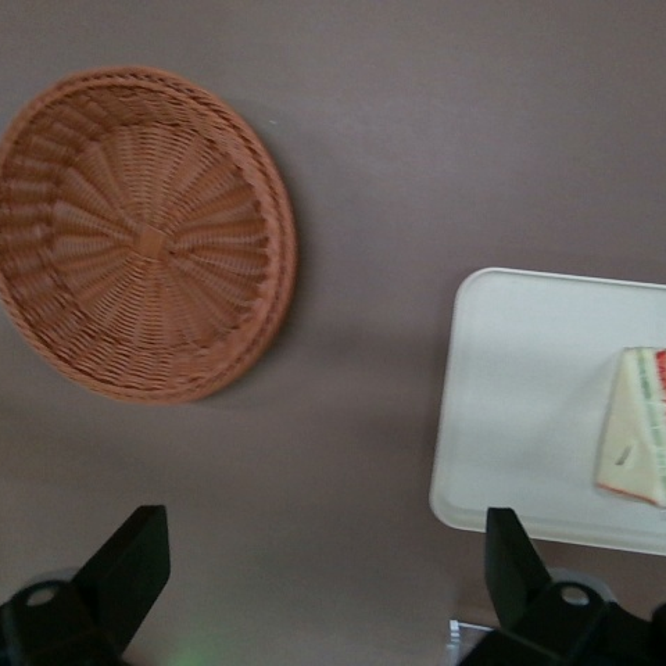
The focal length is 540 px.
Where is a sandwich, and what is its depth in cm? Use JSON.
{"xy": [650, 444], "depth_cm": 44.0}
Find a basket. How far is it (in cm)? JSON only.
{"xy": [139, 250], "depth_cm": 51.7}
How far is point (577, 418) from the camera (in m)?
0.52
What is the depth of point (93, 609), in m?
0.11
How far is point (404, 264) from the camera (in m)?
0.51
